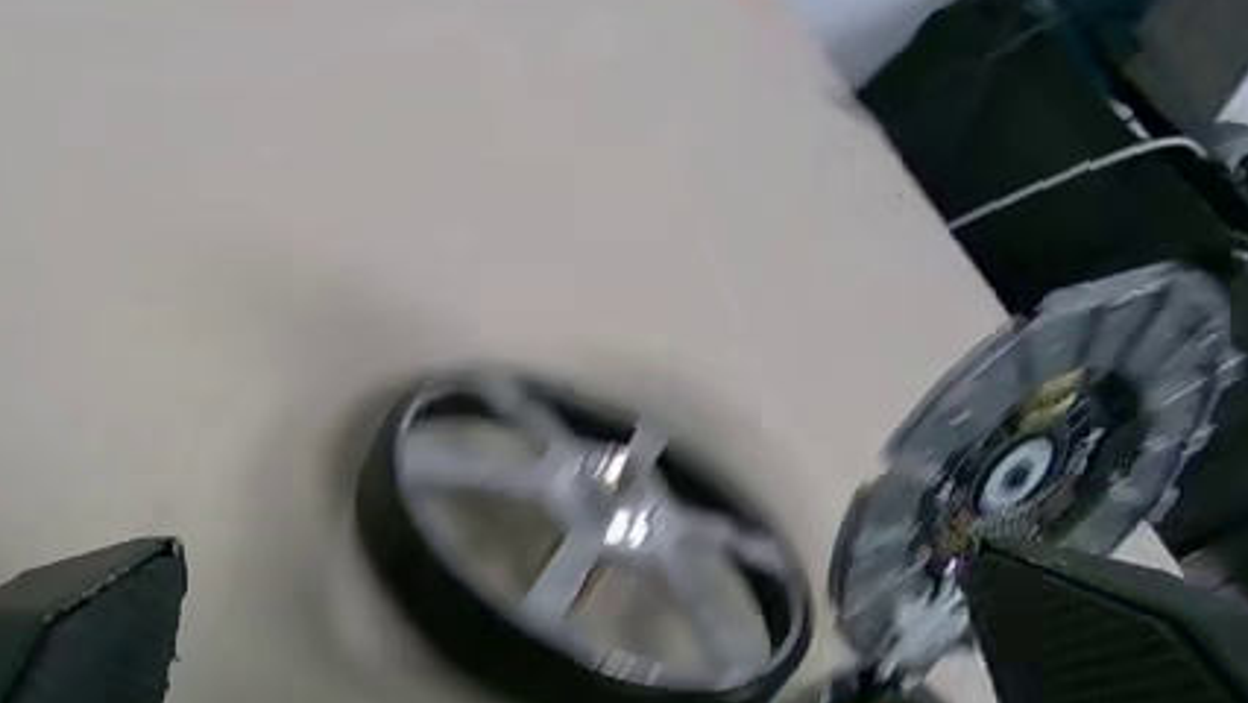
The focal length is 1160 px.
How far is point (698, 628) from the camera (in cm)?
19.3
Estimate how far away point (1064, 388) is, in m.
0.208
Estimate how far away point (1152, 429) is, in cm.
22.7
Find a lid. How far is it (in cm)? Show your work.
Position in the image: (1056, 437)
Opposite edges: (836, 599), (1228, 317)
Size in the image = √((1228 - 836)² + (599 - 317)²) = 483 px
Actual size ≈ 9.0 cm
Depth = focal length · actual size / size in the image = 1160 · 9.0 / 483 = 21.6 cm
